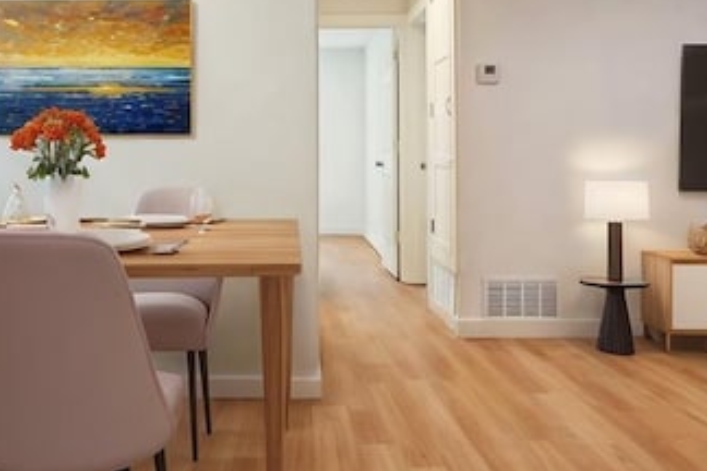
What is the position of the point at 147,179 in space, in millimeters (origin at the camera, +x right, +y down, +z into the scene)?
(-925, -249, 3402)

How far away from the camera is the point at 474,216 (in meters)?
4.67

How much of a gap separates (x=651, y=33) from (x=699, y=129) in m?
0.62

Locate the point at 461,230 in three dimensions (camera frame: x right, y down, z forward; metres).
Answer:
(0.62, -0.04, 4.65)

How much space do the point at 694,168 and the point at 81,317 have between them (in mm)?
4098

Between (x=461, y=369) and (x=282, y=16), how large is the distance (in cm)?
193

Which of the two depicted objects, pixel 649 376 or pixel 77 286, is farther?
pixel 649 376

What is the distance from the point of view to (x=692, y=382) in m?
3.91

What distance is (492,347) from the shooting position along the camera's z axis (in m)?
4.47

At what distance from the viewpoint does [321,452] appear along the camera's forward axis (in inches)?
112

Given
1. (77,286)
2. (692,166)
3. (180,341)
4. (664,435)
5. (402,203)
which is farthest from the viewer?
(402,203)

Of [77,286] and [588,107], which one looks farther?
[588,107]

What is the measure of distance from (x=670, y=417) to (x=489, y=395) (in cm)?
71

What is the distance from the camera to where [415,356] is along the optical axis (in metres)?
4.21

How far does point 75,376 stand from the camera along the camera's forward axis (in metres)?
1.57

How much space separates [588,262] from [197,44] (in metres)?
2.67

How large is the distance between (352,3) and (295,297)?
339 cm

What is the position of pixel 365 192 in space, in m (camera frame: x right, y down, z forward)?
(0.13, -0.54, 9.67)

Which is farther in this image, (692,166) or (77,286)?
(692,166)

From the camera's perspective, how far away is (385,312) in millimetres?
5320

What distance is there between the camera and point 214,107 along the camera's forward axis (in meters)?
3.39

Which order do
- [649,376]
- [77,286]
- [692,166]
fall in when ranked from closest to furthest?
[77,286] < [649,376] < [692,166]

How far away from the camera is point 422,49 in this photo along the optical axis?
20.3 ft
